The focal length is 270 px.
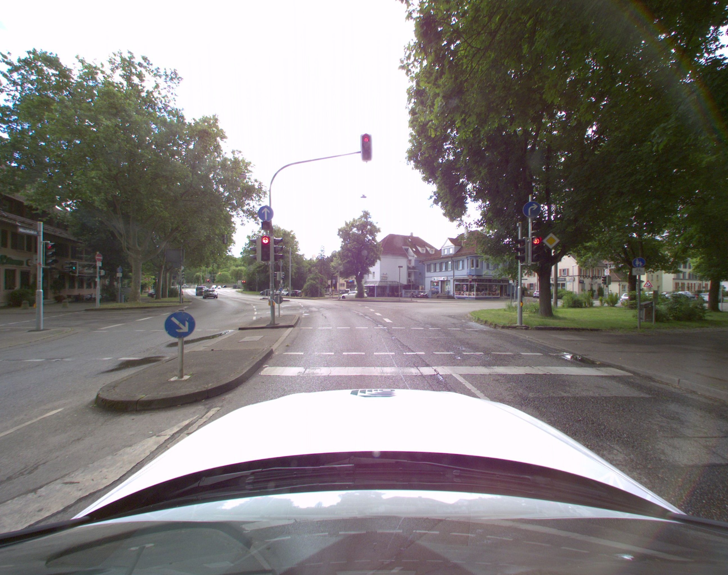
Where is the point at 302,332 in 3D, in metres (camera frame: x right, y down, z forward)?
(-2.28, 1.55, 9.27)

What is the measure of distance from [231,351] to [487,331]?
27.3 ft

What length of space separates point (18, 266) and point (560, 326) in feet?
123

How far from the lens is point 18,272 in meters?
22.0

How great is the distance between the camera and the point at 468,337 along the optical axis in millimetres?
8472

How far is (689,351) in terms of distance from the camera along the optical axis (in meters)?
6.69

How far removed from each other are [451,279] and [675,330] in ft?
122

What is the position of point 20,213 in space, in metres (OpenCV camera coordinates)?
(-30.31, -6.19, 23.65)

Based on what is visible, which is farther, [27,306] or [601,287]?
[601,287]

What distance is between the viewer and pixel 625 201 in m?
9.06

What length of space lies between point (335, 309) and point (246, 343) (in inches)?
475

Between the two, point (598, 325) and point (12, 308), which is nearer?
point (598, 325)

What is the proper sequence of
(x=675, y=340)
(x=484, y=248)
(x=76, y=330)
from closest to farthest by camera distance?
1. (x=675, y=340)
2. (x=76, y=330)
3. (x=484, y=248)

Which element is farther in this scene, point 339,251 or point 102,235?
point 339,251

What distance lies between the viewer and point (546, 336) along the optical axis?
863 centimetres

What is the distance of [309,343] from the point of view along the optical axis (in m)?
7.32

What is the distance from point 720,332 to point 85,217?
42.7 metres

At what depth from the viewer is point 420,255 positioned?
199 feet

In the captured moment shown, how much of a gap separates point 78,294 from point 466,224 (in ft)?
134

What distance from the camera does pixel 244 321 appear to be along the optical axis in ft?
43.0

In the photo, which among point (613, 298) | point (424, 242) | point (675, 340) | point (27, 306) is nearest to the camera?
point (675, 340)

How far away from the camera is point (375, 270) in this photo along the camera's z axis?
58.6 metres

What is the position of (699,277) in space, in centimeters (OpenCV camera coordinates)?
(2123, -52, 1751)
